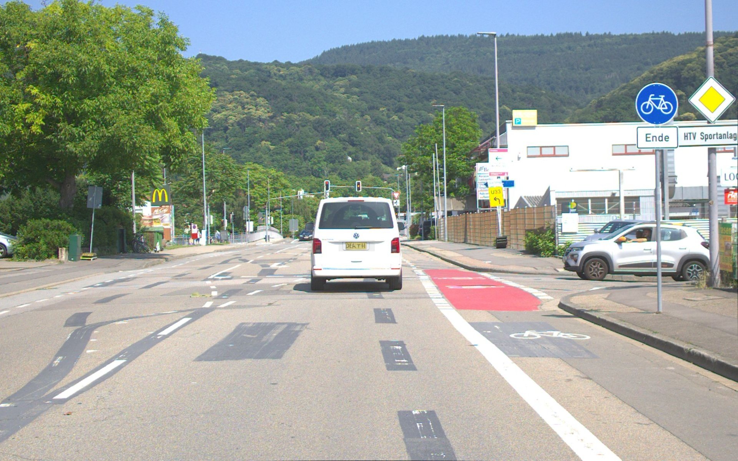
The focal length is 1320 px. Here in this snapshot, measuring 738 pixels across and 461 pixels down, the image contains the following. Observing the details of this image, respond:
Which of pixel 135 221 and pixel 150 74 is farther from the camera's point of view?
pixel 135 221

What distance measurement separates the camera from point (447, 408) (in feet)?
35.2

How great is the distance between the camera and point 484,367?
44.8 ft

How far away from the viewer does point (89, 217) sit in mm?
57668

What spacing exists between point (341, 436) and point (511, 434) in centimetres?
122

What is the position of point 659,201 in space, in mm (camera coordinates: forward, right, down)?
(76004, 16882, -1427)

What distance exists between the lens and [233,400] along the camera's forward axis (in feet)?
36.5

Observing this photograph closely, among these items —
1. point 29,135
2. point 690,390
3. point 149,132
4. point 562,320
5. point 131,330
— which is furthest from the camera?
point 29,135

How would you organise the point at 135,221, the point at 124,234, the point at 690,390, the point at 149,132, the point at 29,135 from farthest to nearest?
1. the point at 135,221
2. the point at 124,234
3. the point at 29,135
4. the point at 149,132
5. the point at 690,390

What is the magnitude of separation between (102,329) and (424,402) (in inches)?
364

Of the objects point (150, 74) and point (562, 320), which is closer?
point (562, 320)

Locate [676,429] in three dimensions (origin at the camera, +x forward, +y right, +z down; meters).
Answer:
(9.88, 2.33, 1.52)

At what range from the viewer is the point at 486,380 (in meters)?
12.5

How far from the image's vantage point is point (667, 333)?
1630 cm

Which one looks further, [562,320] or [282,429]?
[562,320]

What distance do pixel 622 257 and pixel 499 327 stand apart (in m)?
13.9

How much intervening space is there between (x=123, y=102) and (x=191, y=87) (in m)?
5.22

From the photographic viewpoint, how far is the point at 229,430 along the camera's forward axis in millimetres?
9647

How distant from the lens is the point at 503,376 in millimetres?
12851

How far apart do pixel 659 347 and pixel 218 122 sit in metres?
45.5

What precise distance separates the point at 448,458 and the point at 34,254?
46.2m

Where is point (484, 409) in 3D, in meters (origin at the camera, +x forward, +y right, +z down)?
(10.66, 0.96, 1.48)

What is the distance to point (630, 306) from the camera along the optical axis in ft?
69.0
